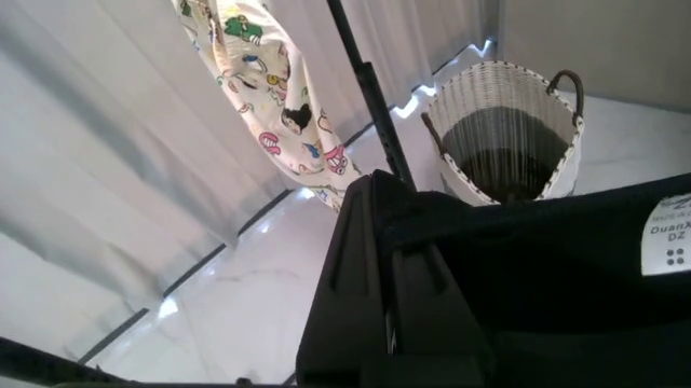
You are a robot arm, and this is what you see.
more distant: point [205, 215] or point [406, 119] ... Point [406, 119].
distance from point [163, 68] to point [459, 36] ... 1.43 m.
spatial distance point [34, 294] to point [77, 264] ... 0.17 m.
farther one between point [34, 294] and point [459, 36] ... Point [459, 36].
distance camera to point [163, 68] ... 1.15 m.
estimated depth of point [77, 264] ... 1.23 m.
